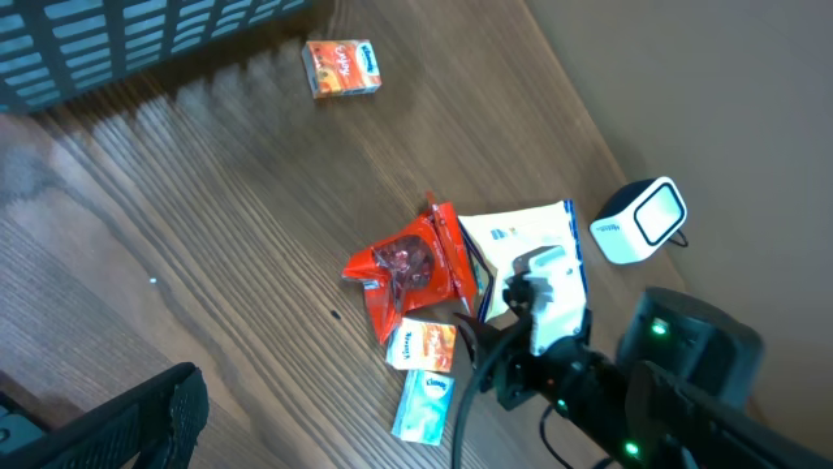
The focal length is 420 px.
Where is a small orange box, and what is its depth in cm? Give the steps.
Location: (341, 68)
Edge pixels: (306, 70), (377, 64)
Size in the image = √((377 - 306)² + (70 - 64)²) = 71 px
True size ≈ 7.8 cm
Distance = focal length · true size / size in the image = 420 · 7.8 / 71 = 46.1 cm
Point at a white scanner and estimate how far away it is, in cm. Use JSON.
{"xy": [641, 218], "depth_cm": 61.9}
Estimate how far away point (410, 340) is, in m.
0.44
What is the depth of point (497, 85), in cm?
58.6
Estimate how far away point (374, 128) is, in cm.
48.0
